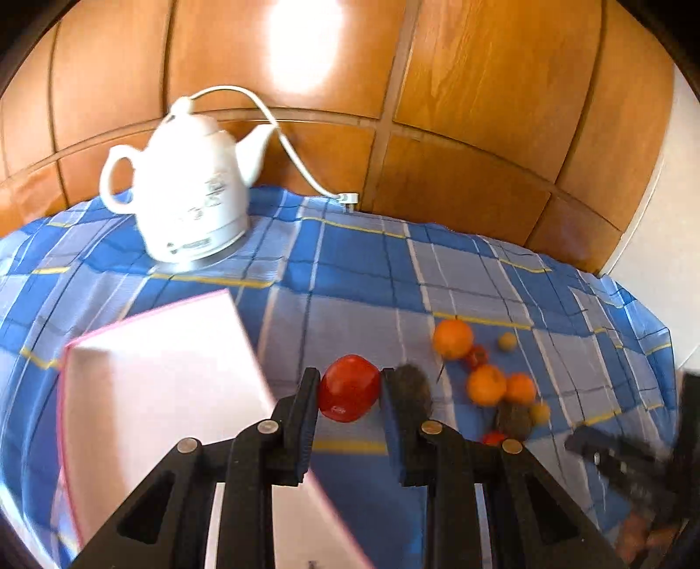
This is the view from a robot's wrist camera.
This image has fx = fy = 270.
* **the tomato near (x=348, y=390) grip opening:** 26 millimeters
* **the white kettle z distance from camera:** 218 millimeters
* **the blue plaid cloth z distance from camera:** 294 millimeters
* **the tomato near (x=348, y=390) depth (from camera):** 113 millimeters
